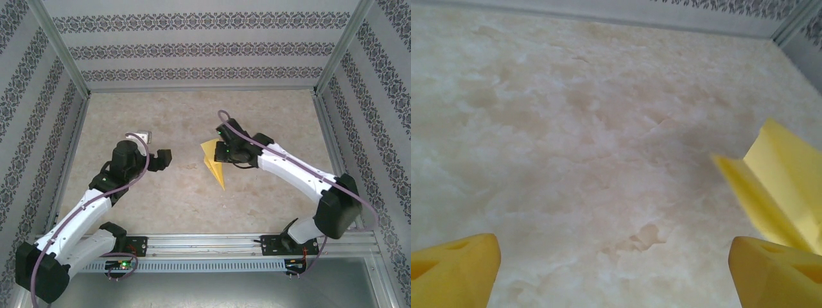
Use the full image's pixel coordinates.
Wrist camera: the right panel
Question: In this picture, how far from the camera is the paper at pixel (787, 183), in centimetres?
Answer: 22.3

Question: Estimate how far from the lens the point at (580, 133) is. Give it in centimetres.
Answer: 35.1

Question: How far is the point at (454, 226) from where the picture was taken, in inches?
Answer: 9.7

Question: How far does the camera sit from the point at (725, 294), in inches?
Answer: 11.3

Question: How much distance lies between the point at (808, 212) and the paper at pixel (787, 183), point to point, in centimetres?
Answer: 2.8

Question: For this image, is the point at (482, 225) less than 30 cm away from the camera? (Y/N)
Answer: Y

